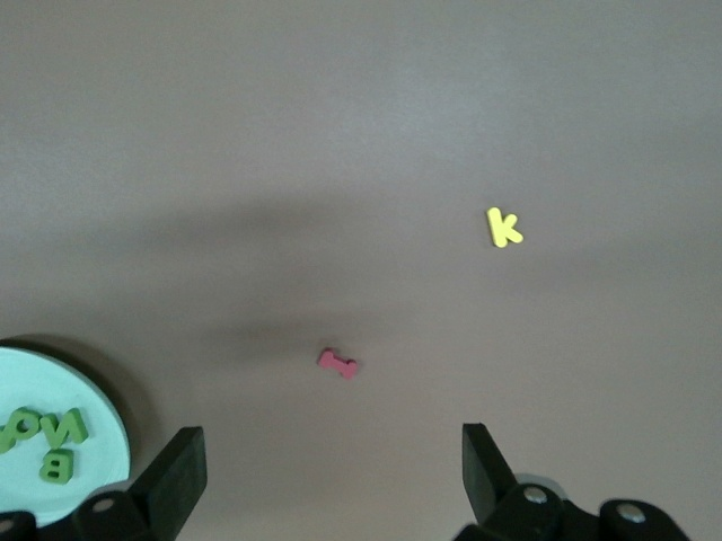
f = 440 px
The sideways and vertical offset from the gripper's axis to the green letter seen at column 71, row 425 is 24.0 centimetres left and 9.7 centimetres down.
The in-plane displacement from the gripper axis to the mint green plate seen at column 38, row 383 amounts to 26.5 centimetres left and 6.0 centimetres down.
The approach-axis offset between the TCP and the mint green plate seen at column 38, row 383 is 20.4 centimetres.
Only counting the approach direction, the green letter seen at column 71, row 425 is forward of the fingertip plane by 20.3 centimetres.
